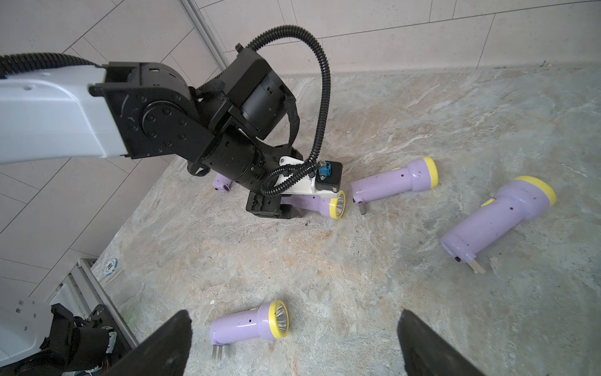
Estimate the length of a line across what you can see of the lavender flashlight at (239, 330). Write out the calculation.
Real span ≈ 12.8 cm
Edges: (210, 341), (288, 314)
Span in the image = √((288 − 210)² + (341 − 314)²) = 83 px
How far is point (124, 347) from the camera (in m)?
0.406
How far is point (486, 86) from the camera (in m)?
0.382
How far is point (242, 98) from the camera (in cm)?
20.8
